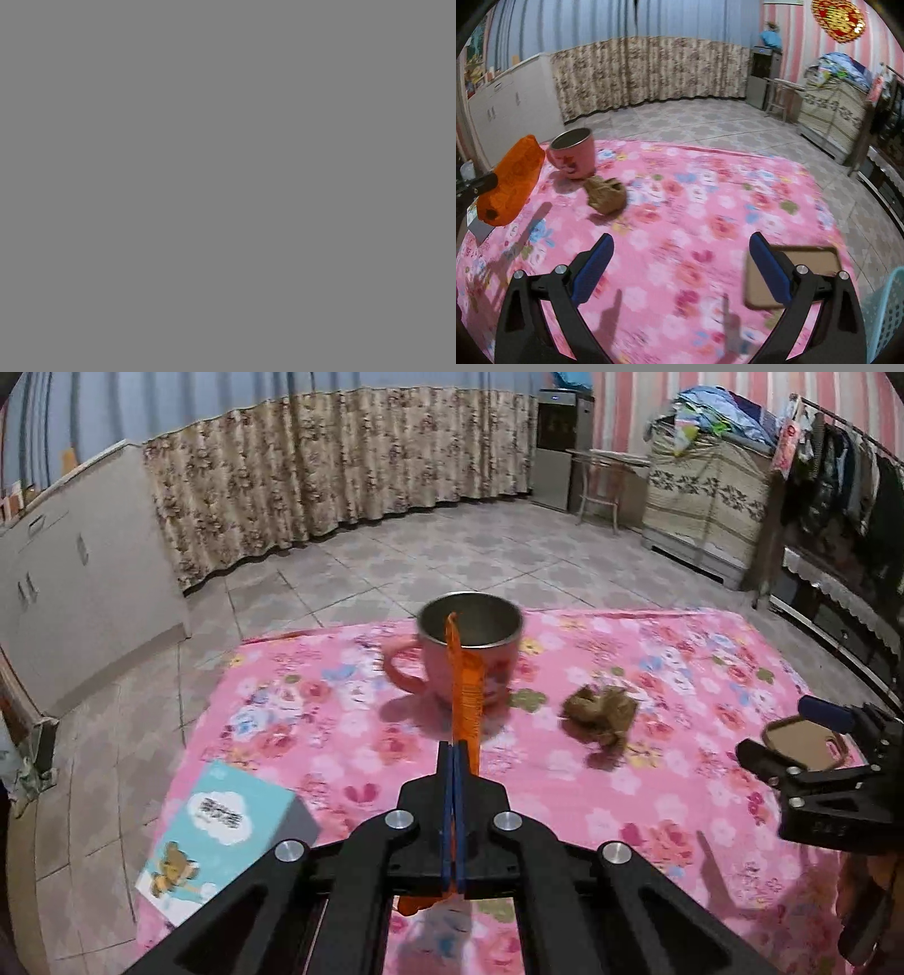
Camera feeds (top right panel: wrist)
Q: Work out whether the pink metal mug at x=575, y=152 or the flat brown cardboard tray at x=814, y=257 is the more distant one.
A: The pink metal mug
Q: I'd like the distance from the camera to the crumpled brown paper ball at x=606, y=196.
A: 7.4 inches
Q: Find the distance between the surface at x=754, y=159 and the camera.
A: 12.4 inches
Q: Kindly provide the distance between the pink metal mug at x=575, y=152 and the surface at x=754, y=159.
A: 12.5 inches
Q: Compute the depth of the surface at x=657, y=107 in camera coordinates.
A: 80.8 inches
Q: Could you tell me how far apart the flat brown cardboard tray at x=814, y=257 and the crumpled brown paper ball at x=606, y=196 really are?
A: 10.7 inches
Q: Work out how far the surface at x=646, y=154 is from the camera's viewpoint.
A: 12.2 inches
